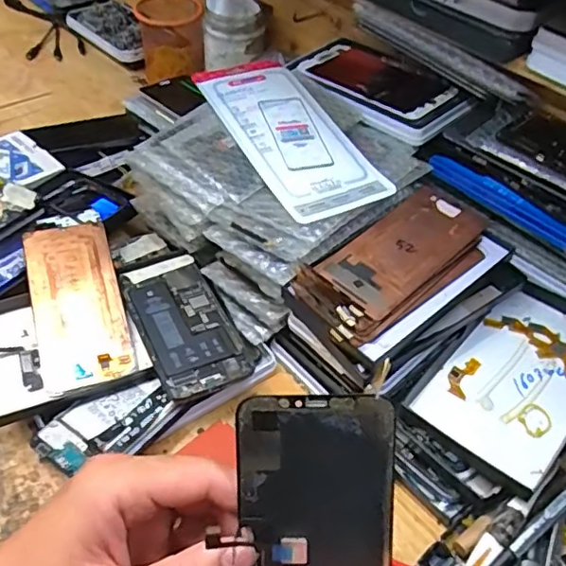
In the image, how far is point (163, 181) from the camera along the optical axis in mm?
482

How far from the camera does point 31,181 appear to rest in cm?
59.9

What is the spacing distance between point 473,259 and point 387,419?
0.881ft

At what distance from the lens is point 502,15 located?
0.430m

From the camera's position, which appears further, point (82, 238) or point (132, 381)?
point (82, 238)

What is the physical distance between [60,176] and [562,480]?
21.24 inches

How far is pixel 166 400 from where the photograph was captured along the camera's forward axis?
441 mm

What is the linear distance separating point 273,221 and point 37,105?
46.1 centimetres

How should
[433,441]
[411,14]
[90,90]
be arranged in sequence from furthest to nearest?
1. [90,90]
2. [411,14]
3. [433,441]

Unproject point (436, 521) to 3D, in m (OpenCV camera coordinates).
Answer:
(0.109, 0.169, 0.409)

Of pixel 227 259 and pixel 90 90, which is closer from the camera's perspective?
pixel 227 259

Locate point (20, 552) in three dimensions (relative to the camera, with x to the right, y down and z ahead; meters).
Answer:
(-0.107, 0.109, 0.235)

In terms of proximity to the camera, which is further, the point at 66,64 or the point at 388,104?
the point at 66,64

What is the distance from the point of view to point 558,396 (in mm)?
432

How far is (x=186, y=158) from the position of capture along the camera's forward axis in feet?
1.561

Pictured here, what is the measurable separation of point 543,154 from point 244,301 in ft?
0.872

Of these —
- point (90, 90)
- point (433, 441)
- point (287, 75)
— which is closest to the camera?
point (433, 441)

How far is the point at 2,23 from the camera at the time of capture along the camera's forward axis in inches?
35.41

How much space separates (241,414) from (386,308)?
0.696ft

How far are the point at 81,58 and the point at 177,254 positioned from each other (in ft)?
1.604

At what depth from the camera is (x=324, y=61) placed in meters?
0.602

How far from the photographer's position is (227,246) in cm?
46.8

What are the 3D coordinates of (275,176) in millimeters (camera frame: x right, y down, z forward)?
(-6, -87, 469)
